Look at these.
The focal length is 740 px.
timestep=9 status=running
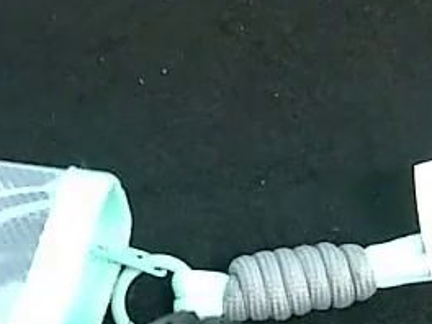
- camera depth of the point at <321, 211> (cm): 19.3
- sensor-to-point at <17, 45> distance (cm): 23.4
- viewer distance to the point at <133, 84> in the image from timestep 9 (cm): 22.2
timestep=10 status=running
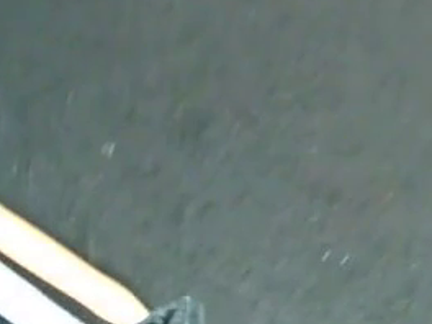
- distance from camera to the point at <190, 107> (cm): 28.4
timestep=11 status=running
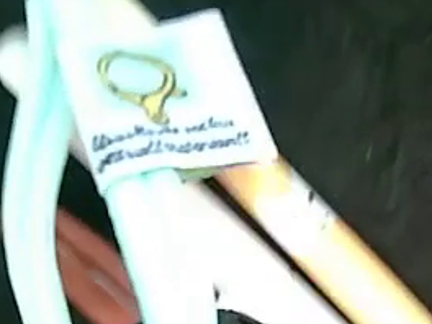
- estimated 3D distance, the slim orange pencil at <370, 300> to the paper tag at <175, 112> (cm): 6.1
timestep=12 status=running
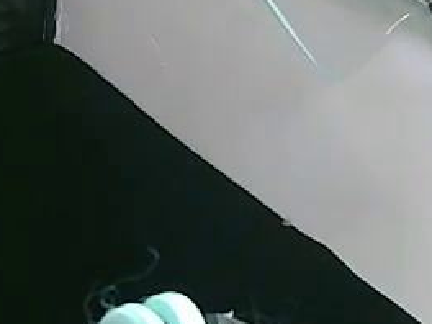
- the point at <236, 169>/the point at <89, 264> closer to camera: point at <89, 264>
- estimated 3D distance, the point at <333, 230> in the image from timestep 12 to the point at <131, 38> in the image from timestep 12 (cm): 28.4
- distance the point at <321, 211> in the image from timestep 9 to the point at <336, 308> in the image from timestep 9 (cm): 2.7
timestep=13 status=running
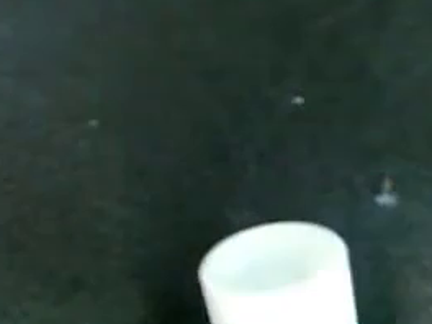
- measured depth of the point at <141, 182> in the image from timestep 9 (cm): 20.2
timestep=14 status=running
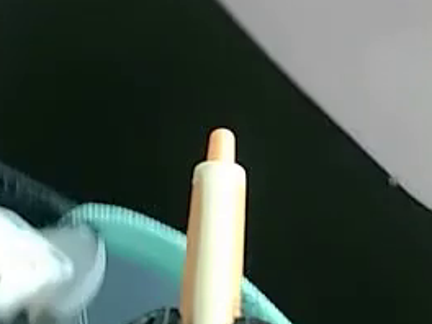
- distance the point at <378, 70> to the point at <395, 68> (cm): 1.6
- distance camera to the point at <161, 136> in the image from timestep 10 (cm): 28.2
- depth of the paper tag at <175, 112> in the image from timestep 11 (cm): 12.5
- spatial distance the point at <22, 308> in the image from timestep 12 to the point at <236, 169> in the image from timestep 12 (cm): 23.6
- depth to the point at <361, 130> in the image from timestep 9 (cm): 20.6
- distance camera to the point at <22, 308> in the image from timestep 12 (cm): 53.9
